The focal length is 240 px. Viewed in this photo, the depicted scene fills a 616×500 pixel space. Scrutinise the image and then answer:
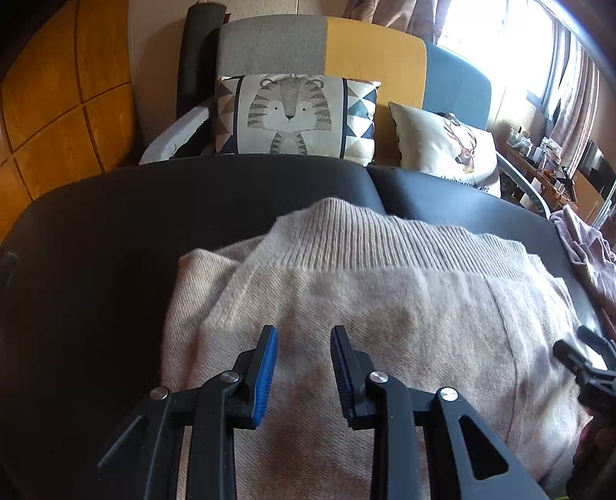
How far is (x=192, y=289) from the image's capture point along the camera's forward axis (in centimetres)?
14.9

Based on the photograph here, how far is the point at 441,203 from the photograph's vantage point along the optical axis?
0.982 ft

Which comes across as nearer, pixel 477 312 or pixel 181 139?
pixel 477 312

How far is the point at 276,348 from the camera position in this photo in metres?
0.11

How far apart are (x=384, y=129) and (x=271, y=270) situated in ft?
2.53

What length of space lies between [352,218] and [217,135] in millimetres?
677

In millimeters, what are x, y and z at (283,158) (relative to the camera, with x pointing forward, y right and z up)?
(333, -28, 165)

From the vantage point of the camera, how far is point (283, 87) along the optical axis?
0.57 metres

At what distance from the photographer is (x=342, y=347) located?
0.314ft

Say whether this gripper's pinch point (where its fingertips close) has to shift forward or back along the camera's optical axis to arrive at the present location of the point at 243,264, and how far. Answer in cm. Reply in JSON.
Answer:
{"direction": "forward", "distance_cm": 3.6}

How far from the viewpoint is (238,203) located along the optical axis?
0.26 meters

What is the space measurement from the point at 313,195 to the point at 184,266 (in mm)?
173

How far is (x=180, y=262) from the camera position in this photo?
16.7 cm

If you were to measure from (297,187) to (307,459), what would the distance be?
0.28m

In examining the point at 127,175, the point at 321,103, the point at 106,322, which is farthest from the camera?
the point at 321,103

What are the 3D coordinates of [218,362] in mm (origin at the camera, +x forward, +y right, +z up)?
(117, -46, -53)

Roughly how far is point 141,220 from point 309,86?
0.63 metres

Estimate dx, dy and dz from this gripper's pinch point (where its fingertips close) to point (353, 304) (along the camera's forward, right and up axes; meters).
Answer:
(0.014, 0.033, 0.011)

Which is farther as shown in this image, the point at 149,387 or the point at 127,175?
the point at 127,175

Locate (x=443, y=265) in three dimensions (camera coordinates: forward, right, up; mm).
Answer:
(167, 115, 1)

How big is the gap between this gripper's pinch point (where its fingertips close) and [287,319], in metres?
0.01

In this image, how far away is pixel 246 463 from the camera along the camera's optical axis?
0.08 meters

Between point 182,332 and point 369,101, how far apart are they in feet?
2.60

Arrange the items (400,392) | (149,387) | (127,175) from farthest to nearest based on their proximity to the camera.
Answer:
(127,175) > (149,387) > (400,392)

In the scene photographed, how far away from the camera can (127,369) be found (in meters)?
0.13

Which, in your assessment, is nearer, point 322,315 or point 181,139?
point 322,315

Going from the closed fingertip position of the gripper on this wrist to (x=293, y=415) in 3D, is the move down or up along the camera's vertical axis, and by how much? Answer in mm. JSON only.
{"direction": "down", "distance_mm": 41}
